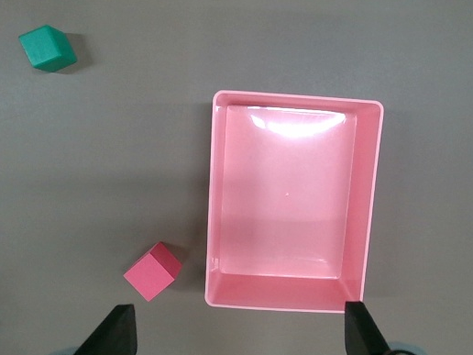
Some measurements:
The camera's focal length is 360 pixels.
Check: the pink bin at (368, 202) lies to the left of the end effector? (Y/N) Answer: N
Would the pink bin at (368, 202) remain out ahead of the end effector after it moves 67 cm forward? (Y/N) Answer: N
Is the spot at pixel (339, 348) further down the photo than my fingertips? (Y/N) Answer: Y
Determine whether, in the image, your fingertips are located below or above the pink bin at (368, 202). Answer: below
